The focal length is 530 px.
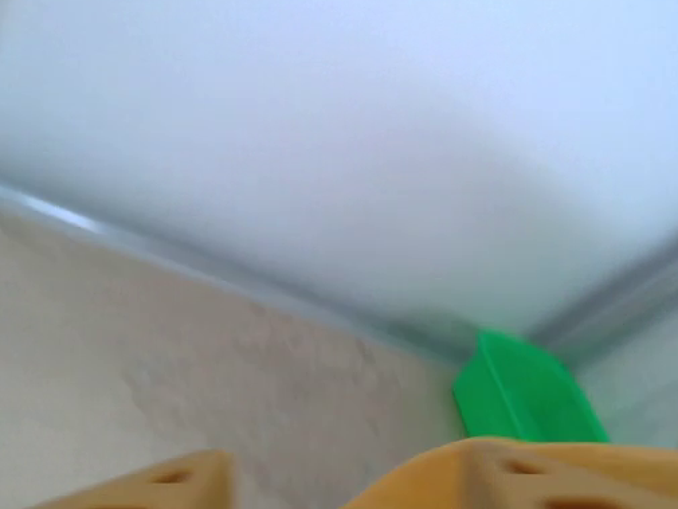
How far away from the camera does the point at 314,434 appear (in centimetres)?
55.3

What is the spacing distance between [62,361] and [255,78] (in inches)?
13.23

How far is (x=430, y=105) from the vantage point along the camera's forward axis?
0.61m

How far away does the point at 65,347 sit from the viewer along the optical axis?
440 millimetres

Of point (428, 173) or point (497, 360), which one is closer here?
point (428, 173)

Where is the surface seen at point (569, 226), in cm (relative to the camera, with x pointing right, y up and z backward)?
(35.0, 4.2, -79.2)

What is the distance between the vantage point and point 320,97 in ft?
1.92

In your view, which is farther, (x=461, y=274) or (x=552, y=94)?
(x=461, y=274)

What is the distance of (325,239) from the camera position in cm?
73.8

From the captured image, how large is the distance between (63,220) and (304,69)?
0.29m

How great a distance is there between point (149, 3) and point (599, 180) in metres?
0.61

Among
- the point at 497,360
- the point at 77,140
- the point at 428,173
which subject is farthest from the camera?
the point at 497,360

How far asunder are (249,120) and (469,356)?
1.807ft

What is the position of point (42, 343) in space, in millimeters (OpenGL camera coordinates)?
(-247, -74, -429)

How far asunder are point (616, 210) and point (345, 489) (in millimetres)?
570

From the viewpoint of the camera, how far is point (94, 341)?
0.46m

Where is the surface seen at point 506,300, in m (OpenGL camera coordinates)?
(0.290, -0.079, -0.902)

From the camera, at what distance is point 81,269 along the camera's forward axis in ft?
1.65

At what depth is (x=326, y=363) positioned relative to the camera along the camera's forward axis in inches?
25.15

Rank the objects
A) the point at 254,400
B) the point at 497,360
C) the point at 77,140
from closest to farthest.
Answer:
the point at 254,400
the point at 77,140
the point at 497,360

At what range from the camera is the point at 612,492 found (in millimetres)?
70

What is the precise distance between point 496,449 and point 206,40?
0.53 meters
